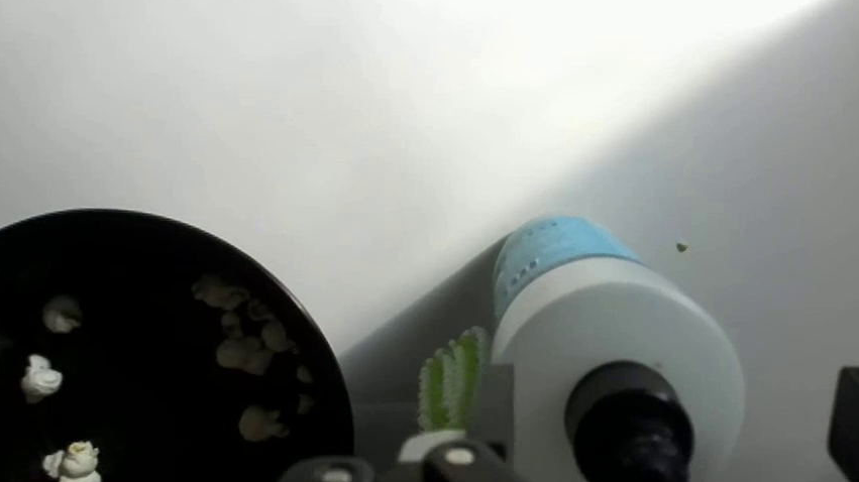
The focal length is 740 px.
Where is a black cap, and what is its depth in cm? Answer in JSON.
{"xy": [626, 416], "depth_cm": 15.2}
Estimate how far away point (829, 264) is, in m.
0.352
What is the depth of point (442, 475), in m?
0.115
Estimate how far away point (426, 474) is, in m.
0.117
